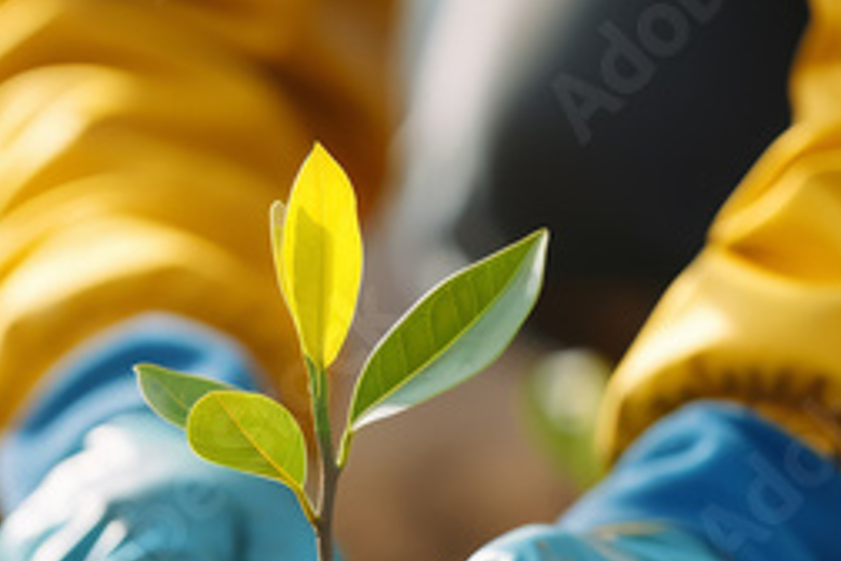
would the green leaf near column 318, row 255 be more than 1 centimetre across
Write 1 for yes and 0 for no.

1

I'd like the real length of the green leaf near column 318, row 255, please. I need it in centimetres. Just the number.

6.1

